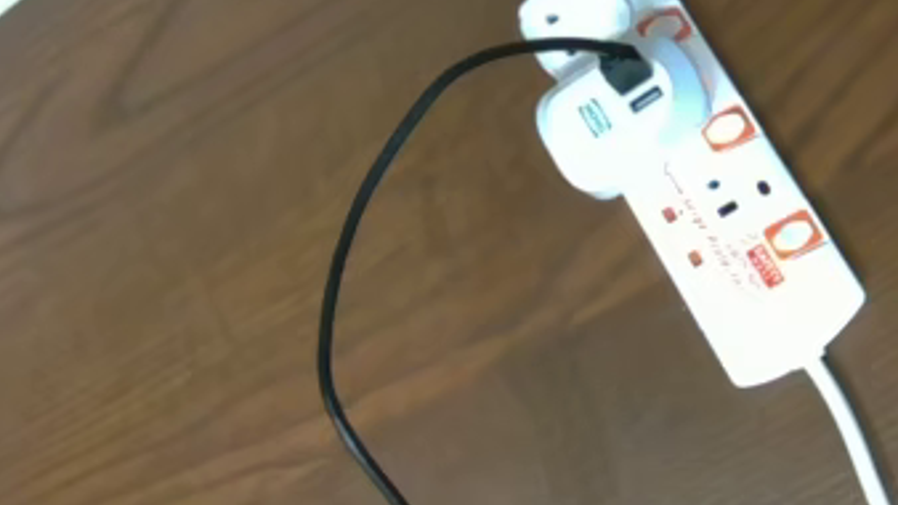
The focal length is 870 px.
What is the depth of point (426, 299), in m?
0.431
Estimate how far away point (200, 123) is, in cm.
48.1
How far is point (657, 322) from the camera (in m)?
0.394
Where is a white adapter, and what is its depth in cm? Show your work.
Location: (657, 142)
Edges: (629, 203), (758, 120)
Span in the image = √((758 − 629)² + (203 − 120)²) = 153 px
True span ≈ 6.6 cm
Distance = focal length × true span / span in the image = 870 × 6.6 / 153 = 37.5 cm
